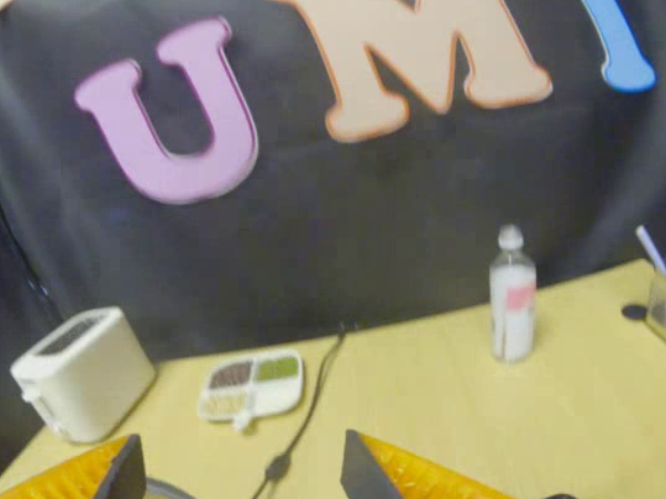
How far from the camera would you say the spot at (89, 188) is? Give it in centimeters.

55.7 centimeters

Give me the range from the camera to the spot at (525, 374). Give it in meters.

0.453 meters

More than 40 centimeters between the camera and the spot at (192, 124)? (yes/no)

yes

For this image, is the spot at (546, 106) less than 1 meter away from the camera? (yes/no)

yes

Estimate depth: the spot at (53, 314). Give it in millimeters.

627 millimeters

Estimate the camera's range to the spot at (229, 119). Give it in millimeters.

529 millimeters

